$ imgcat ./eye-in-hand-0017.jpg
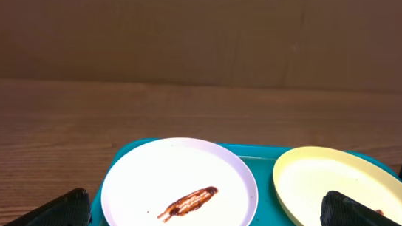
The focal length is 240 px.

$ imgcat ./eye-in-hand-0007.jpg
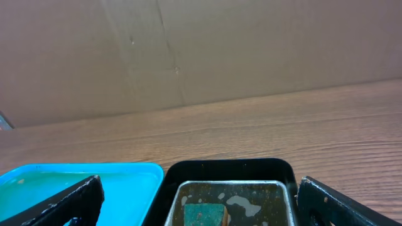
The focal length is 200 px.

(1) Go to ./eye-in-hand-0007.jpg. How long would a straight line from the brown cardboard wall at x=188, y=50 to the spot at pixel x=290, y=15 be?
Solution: 274 millimeters.
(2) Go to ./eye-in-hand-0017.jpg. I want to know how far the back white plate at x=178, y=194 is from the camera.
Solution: 299 millimeters.
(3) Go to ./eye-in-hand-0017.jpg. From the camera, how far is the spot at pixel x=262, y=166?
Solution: 359 millimeters.
